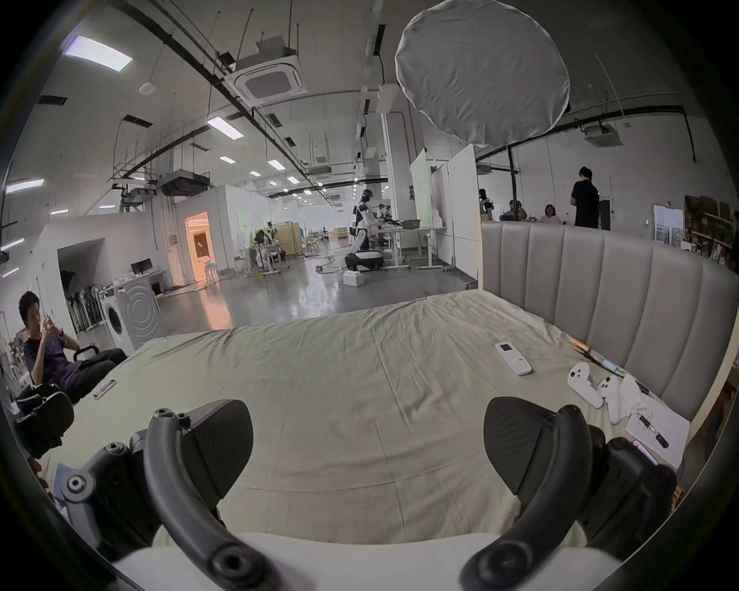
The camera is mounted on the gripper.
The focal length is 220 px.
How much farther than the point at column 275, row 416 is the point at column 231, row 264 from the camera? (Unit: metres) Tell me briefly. 5.69 m more distance.
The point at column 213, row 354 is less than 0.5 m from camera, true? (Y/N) N.
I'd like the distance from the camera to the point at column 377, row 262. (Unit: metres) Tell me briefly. Maybe 4.05 m.
